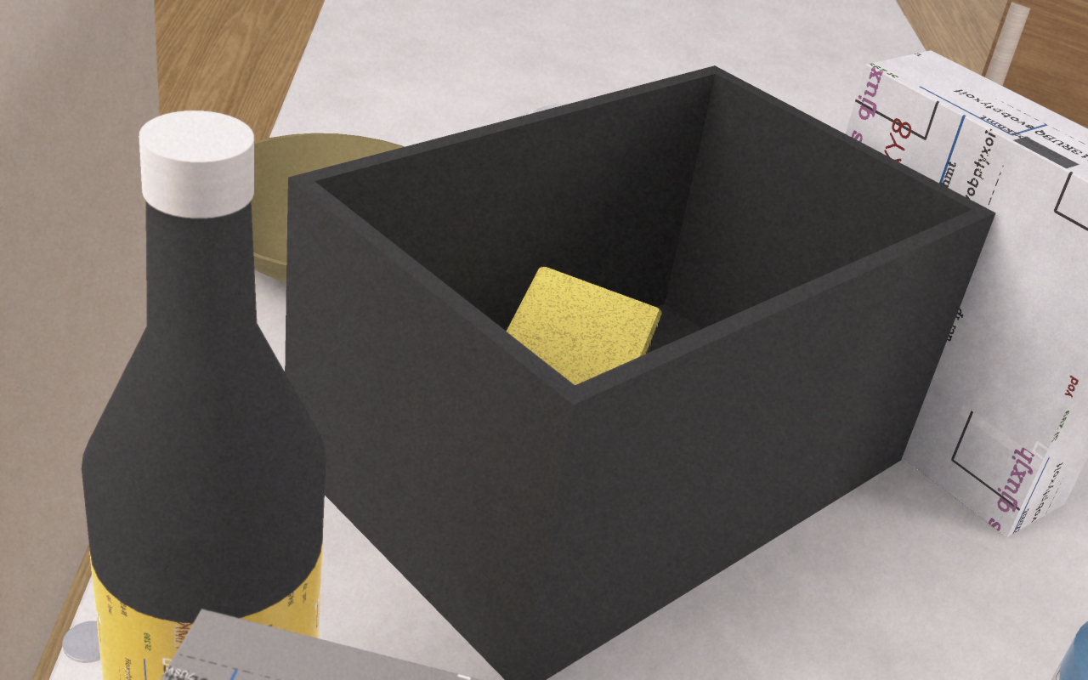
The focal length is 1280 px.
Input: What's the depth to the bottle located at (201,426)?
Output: 374 millimetres
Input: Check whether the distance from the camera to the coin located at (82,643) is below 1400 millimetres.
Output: yes
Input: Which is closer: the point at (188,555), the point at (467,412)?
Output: the point at (188,555)
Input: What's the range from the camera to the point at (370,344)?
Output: 588 millimetres
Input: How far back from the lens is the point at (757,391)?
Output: 585 millimetres
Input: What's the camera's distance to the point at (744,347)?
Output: 554 millimetres
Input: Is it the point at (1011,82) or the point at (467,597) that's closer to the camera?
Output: the point at (467,597)
